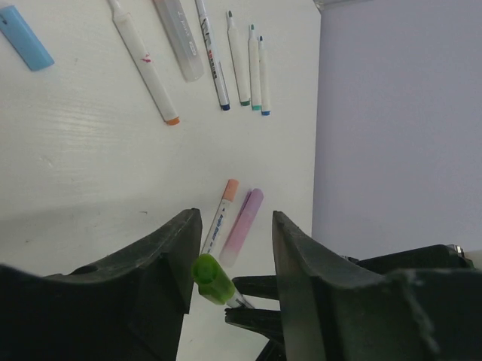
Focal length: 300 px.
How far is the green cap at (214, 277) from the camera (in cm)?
11.6
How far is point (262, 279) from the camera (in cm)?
17.4
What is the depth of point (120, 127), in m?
0.220
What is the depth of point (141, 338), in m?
0.074
